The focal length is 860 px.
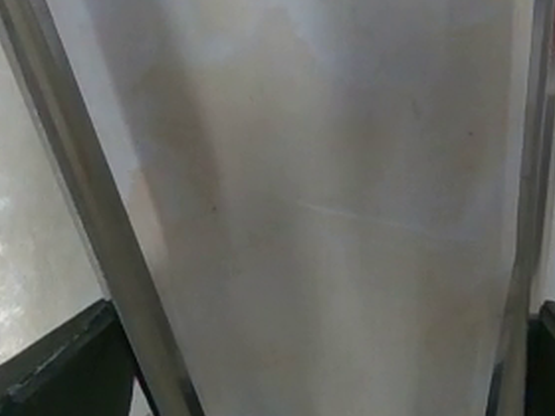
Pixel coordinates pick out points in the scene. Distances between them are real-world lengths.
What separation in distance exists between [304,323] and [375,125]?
0.124ft

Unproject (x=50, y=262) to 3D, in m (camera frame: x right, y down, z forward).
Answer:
(-0.041, 0.010, 0.158)

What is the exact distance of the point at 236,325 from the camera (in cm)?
15.6

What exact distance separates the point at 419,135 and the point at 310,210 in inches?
0.91

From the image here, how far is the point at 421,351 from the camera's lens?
0.15 metres

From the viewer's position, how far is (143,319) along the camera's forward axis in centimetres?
15.8

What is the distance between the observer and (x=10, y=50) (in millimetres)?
154

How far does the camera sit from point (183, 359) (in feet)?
0.52

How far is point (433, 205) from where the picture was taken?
149mm

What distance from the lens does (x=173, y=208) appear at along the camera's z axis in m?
0.15

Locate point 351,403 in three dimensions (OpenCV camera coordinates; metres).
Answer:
(0.014, 0.036, 0.156)

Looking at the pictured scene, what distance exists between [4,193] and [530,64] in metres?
0.10

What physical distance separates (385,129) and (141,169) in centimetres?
4.4

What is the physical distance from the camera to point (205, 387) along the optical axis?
0.16 metres

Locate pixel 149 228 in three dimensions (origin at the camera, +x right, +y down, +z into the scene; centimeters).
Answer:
(-2.3, 0.4, 15.5)

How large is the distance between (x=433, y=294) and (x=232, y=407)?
4.2 cm

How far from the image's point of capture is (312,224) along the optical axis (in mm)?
152
